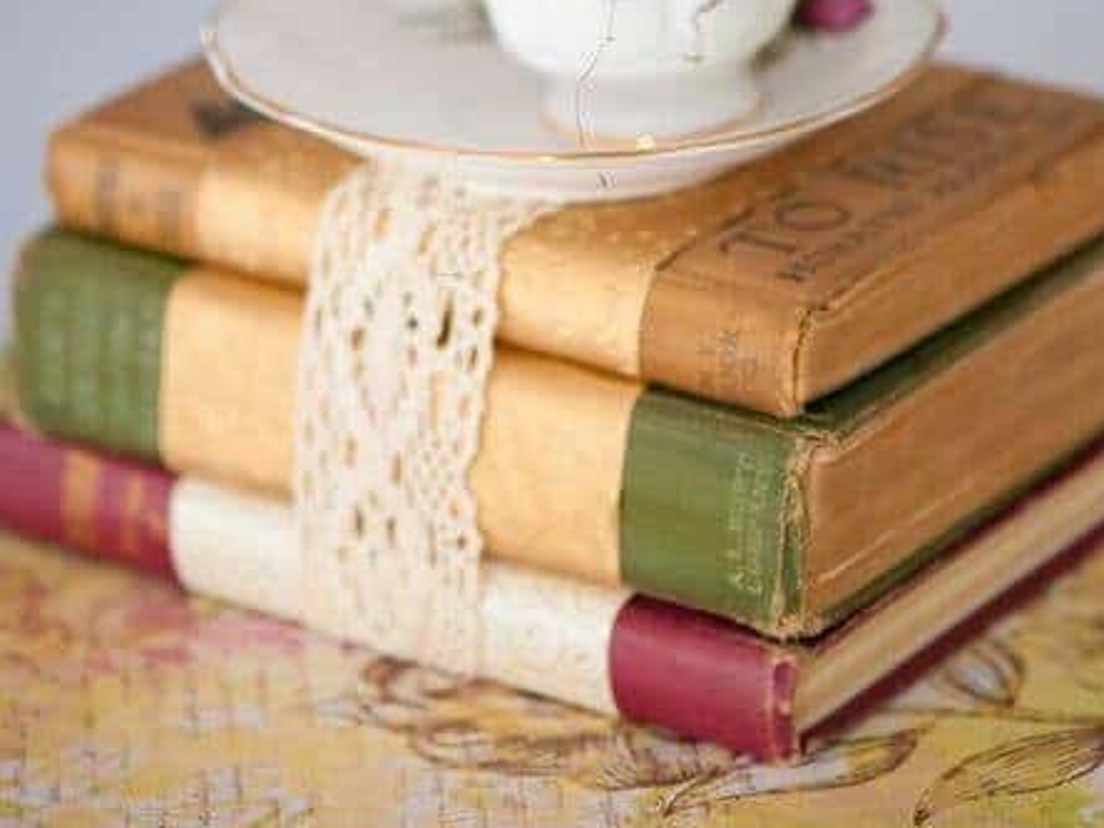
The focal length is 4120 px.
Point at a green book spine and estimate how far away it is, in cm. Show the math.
Position in the image: (672, 438)
Edges: (16, 319), (799, 535)
Apparent size = sqrt((799 - 16)^2 + (535 - 319)^2) = 812 px
Real size: about 15.3 cm
Depth = focal length * real size / apparent size = 4120 * 15.3 / 812 = 77.6 cm
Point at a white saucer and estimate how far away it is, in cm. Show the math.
Position in the image: (488, 103)
Edges: (210, 58), (901, 83)
Apparent size = sqrt((901 - 210)^2 + (83 - 58)^2) = 691 px
Real size: about 13.9 cm
Depth = focal length * real size / apparent size = 4120 * 13.9 / 691 = 82.9 cm
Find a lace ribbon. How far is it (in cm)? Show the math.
Position in the image: (396, 411)
Edges: (386, 650), (406, 167)
Apparent size = sqrt((406 - 386)^2 + (650 - 167)^2) = 483 px
Real size: about 9.4 cm
Depth = focal length * real size / apparent size = 4120 * 9.4 / 483 = 80.2 cm
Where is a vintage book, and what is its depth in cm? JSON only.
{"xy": [622, 436], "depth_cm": 77.6}
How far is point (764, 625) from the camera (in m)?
0.766
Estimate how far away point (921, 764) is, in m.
0.773
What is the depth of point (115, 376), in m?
0.842
